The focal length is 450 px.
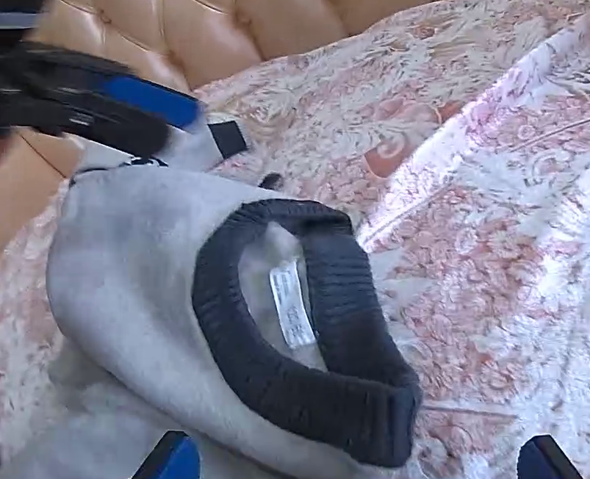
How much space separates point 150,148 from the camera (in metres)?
0.231

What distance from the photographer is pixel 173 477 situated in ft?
0.294

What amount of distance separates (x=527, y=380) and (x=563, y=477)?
55 millimetres

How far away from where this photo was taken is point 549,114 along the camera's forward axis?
0.213m

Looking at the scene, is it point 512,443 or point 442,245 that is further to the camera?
point 442,245

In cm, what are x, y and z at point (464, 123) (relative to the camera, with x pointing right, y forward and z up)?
(8.7, 22.3, 6.4)

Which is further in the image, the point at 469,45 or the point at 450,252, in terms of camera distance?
the point at 469,45

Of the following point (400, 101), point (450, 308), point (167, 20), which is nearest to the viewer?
point (450, 308)

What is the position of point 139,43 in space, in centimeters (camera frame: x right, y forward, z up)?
(-23.4, 60.0, 29.4)

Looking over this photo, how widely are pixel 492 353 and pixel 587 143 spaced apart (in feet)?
0.417

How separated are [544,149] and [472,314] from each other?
0.103 meters

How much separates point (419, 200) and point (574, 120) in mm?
100

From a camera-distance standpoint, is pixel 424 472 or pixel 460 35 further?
pixel 460 35

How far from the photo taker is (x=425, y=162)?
214 mm

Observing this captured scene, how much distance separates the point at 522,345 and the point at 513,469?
0.042 metres

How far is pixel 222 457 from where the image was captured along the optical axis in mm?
144

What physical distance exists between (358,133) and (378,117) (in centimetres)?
2.0

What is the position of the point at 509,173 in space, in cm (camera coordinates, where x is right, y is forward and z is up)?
(9.6, 18.9, 3.3)

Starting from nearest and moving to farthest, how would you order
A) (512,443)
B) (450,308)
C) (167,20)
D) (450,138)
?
(512,443) < (450,308) < (450,138) < (167,20)

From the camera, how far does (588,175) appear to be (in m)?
0.170

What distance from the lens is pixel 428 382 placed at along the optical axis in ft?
0.462

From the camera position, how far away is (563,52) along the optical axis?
10.17 inches

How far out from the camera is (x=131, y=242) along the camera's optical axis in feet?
0.581
